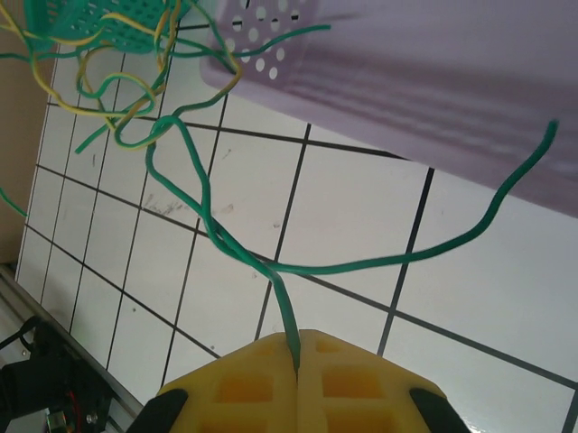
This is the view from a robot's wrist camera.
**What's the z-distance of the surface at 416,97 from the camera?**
About 230mm.

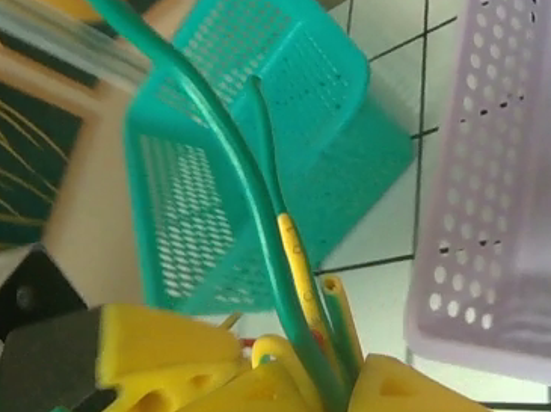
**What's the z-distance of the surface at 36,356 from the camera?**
About 163mm.

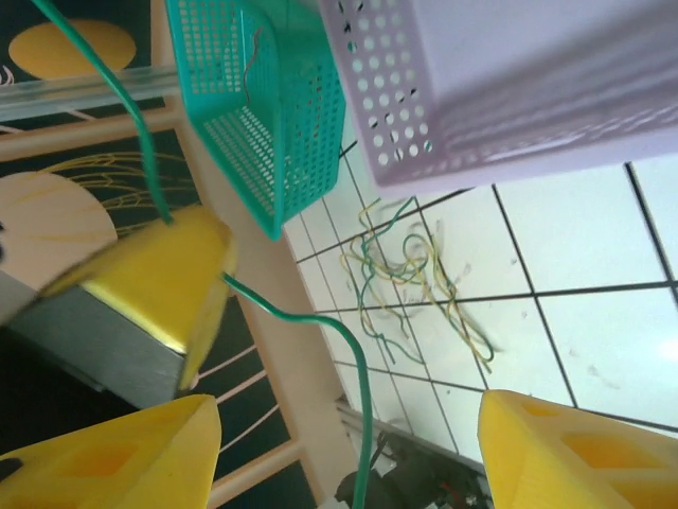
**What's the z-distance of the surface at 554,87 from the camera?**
About 263mm.

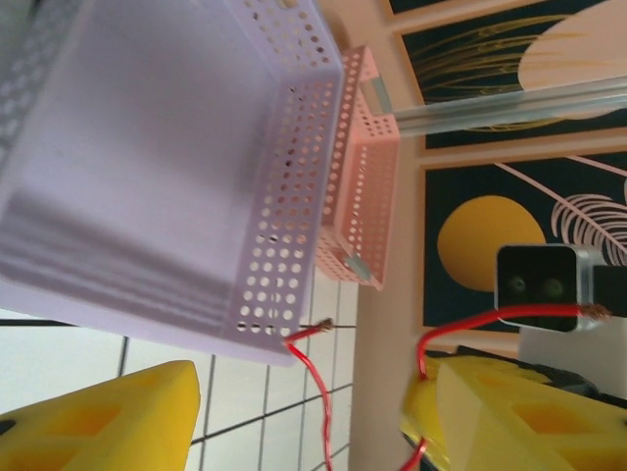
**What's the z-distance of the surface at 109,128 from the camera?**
About 263mm.

